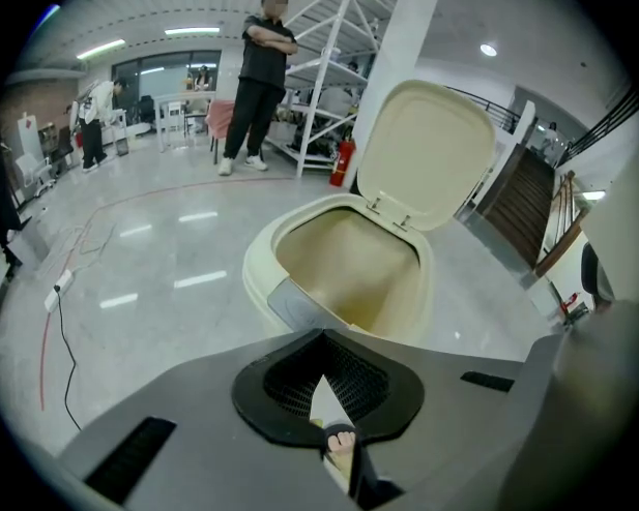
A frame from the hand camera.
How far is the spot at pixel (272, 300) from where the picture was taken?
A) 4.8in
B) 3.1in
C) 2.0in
A
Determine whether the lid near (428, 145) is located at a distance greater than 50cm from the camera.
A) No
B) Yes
A
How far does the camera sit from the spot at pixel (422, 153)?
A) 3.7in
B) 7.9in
B
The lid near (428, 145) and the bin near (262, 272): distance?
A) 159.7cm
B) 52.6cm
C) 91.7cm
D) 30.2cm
D
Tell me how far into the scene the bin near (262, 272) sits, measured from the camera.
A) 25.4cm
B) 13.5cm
B
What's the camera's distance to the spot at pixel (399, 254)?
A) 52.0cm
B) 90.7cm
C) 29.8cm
C
